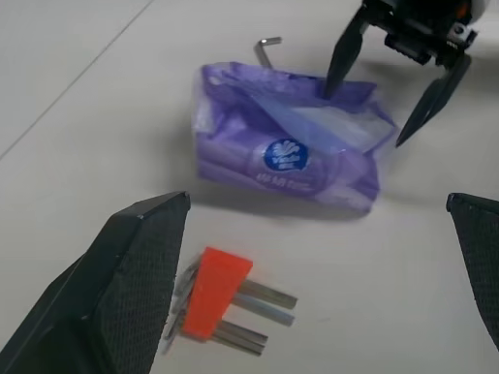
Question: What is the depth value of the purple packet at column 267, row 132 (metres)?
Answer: 0.239 m

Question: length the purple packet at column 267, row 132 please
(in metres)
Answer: 0.123 m

